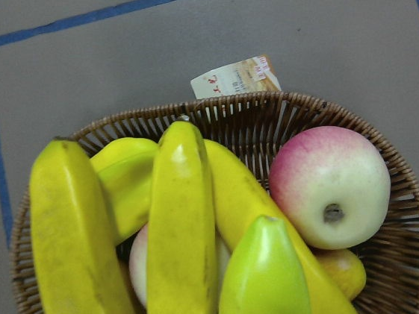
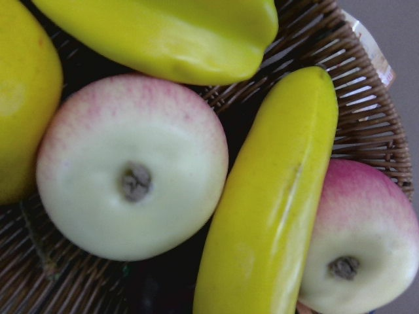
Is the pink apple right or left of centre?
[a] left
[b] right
a
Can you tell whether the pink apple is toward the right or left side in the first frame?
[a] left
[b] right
b
